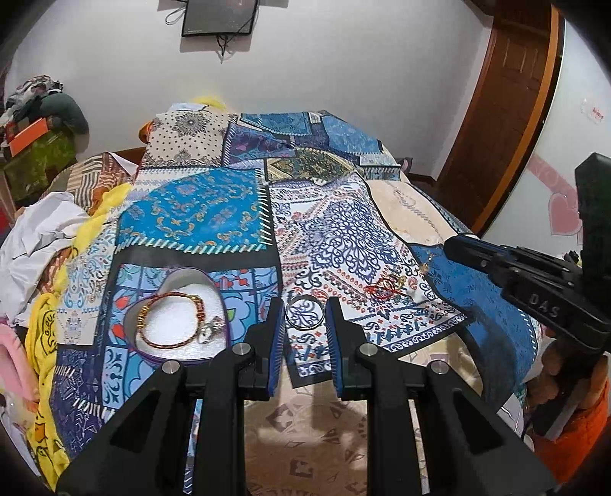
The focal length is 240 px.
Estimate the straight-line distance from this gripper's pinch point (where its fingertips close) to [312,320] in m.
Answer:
0.06

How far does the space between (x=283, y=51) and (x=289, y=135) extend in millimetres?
849

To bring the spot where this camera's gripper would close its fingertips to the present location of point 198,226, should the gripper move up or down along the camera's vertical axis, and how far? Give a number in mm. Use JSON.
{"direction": "up", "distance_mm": 60}

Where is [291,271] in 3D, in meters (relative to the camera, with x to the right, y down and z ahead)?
(-0.016, 0.026, 0.242)

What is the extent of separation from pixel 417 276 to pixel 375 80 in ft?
5.34

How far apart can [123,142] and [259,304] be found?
162.3cm

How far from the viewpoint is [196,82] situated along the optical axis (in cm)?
102.7

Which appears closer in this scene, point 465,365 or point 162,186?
point 465,365

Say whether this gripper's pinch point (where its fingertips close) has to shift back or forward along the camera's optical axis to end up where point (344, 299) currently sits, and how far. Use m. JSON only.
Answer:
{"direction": "forward", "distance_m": 0.078}

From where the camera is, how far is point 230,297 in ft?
0.75

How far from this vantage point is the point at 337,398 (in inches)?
5.12

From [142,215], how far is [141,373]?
20.6 centimetres

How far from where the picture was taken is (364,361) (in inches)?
2.85

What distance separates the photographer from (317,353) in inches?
6.29

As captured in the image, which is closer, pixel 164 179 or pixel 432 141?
pixel 164 179

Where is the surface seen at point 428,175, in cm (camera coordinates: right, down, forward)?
(125.5, -72.6, 210.4)

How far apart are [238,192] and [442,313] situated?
32.6 cm

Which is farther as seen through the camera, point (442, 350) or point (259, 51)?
point (259, 51)

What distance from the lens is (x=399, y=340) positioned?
170 millimetres

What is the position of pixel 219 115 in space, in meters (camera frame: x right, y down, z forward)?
(-0.258, -0.387, 0.584)

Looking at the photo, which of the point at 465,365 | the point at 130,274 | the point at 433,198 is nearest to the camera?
the point at 465,365

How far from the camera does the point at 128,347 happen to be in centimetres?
16.0

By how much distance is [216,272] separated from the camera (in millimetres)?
250

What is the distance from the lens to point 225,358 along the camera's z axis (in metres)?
0.07

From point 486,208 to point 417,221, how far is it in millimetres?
1054

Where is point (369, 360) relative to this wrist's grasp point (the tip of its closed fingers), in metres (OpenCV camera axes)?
(0.022, 0.005, -0.059)

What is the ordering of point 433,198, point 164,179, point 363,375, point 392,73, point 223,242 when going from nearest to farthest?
1. point 363,375
2. point 223,242
3. point 164,179
4. point 392,73
5. point 433,198
